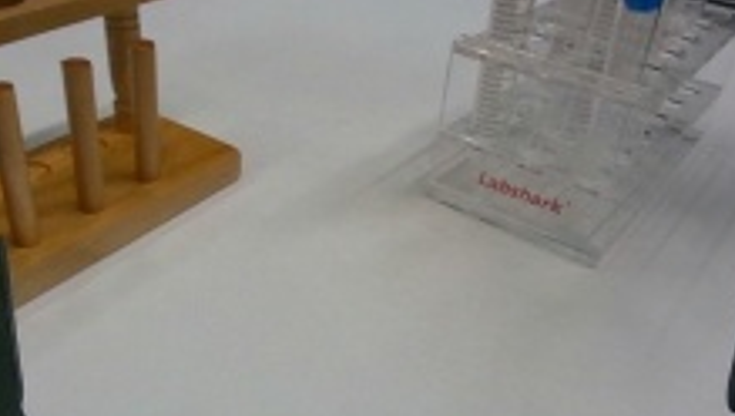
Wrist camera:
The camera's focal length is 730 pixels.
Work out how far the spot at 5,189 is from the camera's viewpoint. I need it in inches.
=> about 9.1 inches
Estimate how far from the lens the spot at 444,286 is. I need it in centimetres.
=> about 27.7 centimetres
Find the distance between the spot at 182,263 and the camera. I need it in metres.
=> about 0.272 metres
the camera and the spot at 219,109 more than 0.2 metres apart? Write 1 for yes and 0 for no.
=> 1
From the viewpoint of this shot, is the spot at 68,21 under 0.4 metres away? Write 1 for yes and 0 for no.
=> 1
